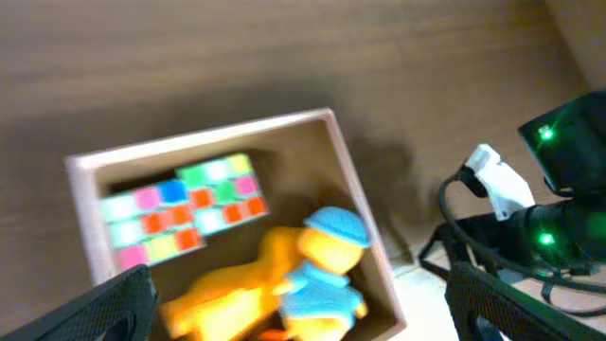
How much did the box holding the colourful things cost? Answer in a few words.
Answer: Can't tell from the photo
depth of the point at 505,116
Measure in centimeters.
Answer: 51.1
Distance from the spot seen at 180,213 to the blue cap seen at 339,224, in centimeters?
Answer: 12.3
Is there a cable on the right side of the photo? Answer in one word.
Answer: Yes
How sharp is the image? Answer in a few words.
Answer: Rather blurry overall
